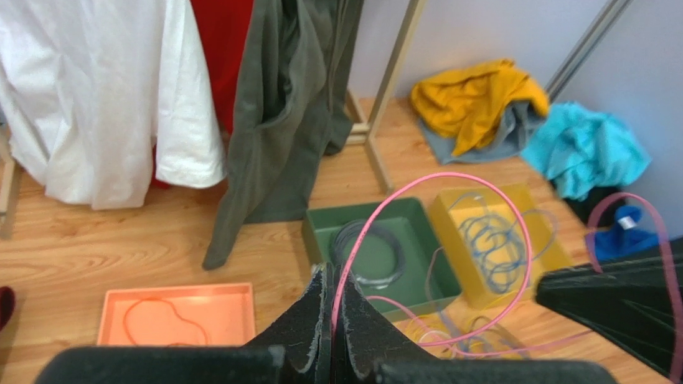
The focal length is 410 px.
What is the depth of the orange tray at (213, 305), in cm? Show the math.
Physical span ≈ 19.0 cm
Edges: (101, 320), (253, 313)
Apparent span = √((253 − 101)² + (320 − 313)²) = 152 px
Depth = focal length × physical span / apparent span = 410 × 19.0 / 152 = 51.2 cm
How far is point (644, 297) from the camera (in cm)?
17.3
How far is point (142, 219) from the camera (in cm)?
61.7
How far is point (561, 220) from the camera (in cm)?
79.1
